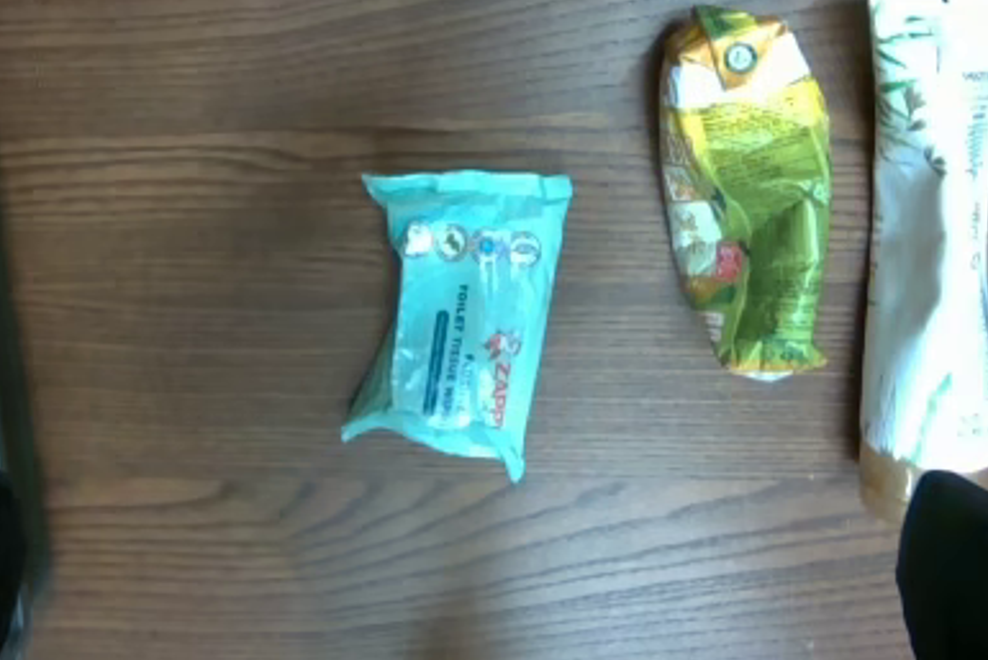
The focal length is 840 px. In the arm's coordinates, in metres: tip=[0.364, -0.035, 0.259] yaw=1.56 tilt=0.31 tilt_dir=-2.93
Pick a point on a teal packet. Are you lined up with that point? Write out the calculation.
Teal packet: at (476, 222)
Where the gripper would land: (487, 213)
Error right in the picture ≈ -0.005 m
Error up in the picture ≈ -0.004 m
Picture right, in the arm's axes = (cos(yaw), sin(yaw)) = (cos(1.56), sin(1.56)) = (0.011, 1.000)
Picture up, in the arm's axes = (-sin(yaw), cos(yaw)) = (-1.000, 0.011)
Move = error right × picture right + error up × picture up = -0.005 × (0.011, 1.000) + (-0.004) × (-1.000, 0.011) = (0.004, -0.005) m
Goal = tip + move = (0.364, -0.035) + (0.004, -0.005) = (0.368, -0.040) m
Distance to move = √(0.004² + (-0.005)²) = 0.006 m
Lined up (within 0.02 m)? 0.006 < 0.02, so yes
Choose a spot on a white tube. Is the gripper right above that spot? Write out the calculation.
White tube: at (932, 412)
Where the gripper would land: (487, 213)
Error right in the picture ≈ 0.168 m
Error up in the picture ≈ -0.067 m
Picture right, in the arm's axes = (cos(yaw), sin(yaw)) = (cos(1.56), sin(1.56)) = (0.011, 1.000)
Picture up, in the arm's axes = (-sin(yaw), cos(yaw)) = (-1.000, 0.011)
Move = error right × picture right + error up × picture up = 0.168 × (0.011, 1.000) + (-0.067) × (-1.000, 0.011) = (0.069, 0.167) m
Goal = tip + move = (0.364, -0.035) + (0.069, 0.167) = (0.433, 0.132) m
Distance to move = √(0.069² + 0.167²) = 0.181 m
Lined up (within 0.02 m)? 0.181 ≥ 0.02, so no
